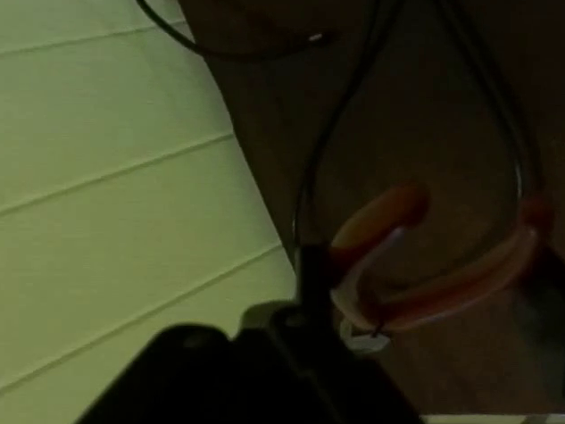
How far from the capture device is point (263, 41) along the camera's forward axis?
0.375 metres

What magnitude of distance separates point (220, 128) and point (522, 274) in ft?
0.994

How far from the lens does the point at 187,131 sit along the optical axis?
42.0 cm

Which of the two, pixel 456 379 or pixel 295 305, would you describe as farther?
pixel 456 379

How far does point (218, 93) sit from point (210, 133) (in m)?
0.031

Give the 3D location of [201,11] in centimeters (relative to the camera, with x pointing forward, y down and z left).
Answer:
(40.5, -12.4, 5.0)

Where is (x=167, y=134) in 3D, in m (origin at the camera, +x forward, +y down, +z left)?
(0.412, -0.049, 0.072)

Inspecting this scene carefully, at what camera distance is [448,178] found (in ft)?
1.038

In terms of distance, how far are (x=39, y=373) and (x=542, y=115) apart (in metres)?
0.273

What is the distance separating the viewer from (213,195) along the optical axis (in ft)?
1.384

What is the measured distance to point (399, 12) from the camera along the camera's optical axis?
30.4cm

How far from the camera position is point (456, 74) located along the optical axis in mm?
293

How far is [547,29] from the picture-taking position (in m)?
0.257

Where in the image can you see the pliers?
[447,303]

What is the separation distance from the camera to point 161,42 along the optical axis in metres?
0.422

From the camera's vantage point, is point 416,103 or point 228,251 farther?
point 228,251

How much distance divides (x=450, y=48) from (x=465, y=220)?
0.273ft

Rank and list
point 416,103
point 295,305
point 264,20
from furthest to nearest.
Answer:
point 264,20 → point 416,103 → point 295,305
